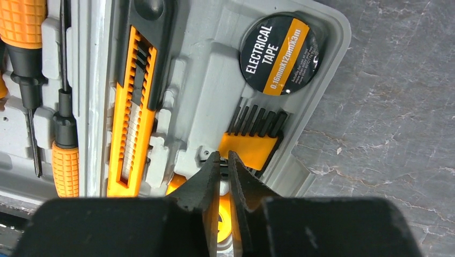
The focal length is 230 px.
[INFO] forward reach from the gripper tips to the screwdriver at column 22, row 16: 3.9 cm.
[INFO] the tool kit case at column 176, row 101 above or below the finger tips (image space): Above.
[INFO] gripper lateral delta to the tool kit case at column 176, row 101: Left: 3.1 cm.
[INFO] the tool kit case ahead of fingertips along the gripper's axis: 2.7 cm.
